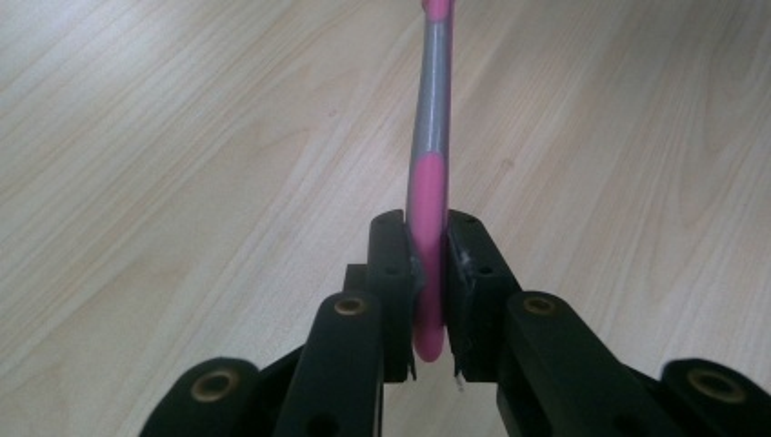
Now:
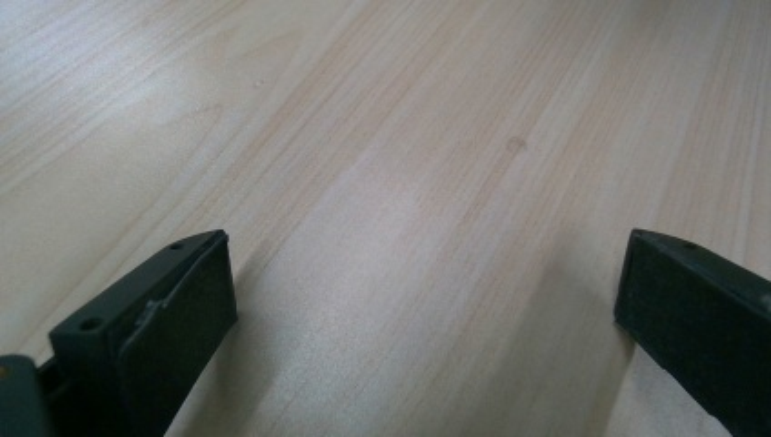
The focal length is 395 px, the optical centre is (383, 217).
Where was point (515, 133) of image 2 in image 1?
[507, 156]
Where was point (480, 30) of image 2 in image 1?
[487, 72]
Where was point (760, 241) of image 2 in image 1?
[649, 233]
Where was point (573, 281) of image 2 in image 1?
[536, 255]
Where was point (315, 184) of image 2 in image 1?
[377, 189]
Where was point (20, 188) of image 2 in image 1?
[183, 187]
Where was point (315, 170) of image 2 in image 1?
[376, 179]
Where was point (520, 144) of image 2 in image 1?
[510, 164]
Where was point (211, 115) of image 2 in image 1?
[302, 136]
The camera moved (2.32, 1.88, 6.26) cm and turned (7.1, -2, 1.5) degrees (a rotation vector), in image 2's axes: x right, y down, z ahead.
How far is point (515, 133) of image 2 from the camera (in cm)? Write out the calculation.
Match in image 1: (507, 156)
Lens distortion: small
With the camera's turn undone = (507, 156) rotated by (-7.1, 2, -1.5) degrees = (520, 202)
Disparity in y = 202 − 133 = 69 px
Pixels from centre = 202 − 217 = -15 px
Depth = (focal length × move down − pixels from centre × move ahead) ÷ disparity = (395 × 1.88 − (-15) × 6.26) ÷ 69 = (742.6 − (-93.9)) ÷ 69 = 836.5 ÷ 69 = 12.1 cm
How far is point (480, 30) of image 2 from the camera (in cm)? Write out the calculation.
Match in image 1: (487, 72)
Lens distortion: small
With the camera's turn undone = (487, 72) rotated by (-7.1, 2, -1.5) degrees = (495, 122)
Disparity in y = 122 − 30 = 92 px
Pixels from centre = 122 − 217 = -95 px
Depth = (focal length × move down − pixels from centre × move ahead) ÷ disparity = (395 × 1.88 − (-95) × 6.26) ÷ 92 = (742.6 − (-594.7)) ÷ 92 = 1337.3 ÷ 92 = 14.5 cm
